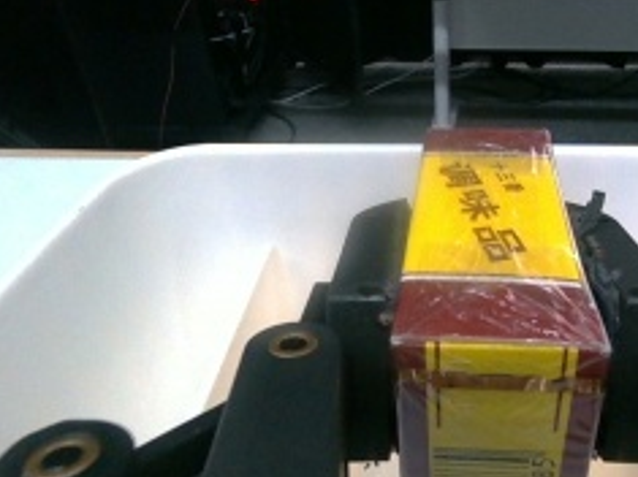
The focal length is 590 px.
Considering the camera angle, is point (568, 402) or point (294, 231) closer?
point (568, 402)

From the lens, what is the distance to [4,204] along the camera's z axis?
36.3 cm

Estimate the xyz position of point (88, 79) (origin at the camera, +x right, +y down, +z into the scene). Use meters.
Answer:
(-0.500, -0.353, 1.401)

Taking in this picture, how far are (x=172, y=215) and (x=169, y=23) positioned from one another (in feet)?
4.696

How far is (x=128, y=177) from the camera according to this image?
6.96 inches

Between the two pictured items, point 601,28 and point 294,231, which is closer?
point 294,231

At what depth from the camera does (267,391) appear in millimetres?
64

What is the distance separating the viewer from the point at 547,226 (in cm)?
7.2

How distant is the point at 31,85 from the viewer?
1.424 meters

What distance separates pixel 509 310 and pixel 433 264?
0.035 ft

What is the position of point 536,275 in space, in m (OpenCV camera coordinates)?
(0.025, 0.004, 0.066)

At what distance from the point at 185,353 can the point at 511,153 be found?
13.5cm

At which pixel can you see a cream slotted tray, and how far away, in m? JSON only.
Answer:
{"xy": [118, 269], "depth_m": 0.170}

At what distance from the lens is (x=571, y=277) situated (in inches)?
2.58

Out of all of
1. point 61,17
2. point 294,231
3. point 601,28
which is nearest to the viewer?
point 294,231

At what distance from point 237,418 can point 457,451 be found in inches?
1.07

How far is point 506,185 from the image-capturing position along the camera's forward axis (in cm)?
7.8

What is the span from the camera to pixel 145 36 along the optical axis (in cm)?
148.9
